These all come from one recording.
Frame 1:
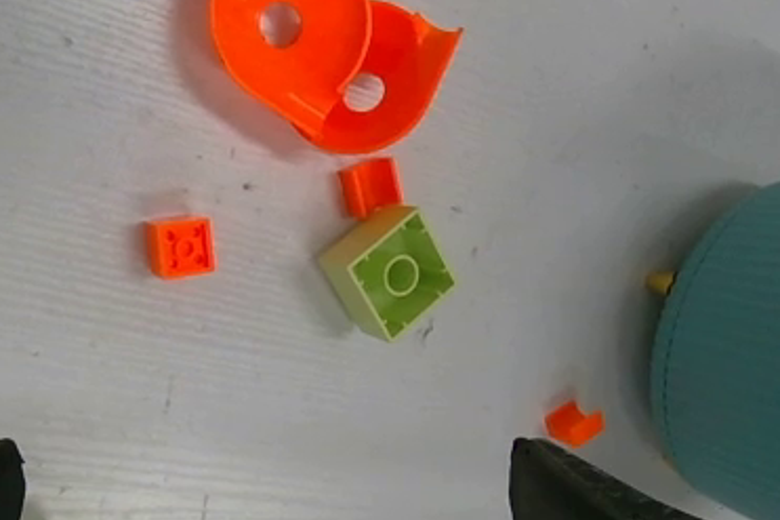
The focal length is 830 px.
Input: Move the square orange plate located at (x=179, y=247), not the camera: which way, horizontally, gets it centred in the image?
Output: Right
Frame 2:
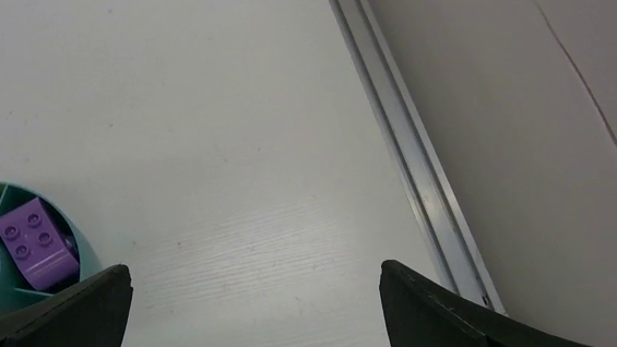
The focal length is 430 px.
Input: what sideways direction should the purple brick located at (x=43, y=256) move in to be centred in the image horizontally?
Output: Right
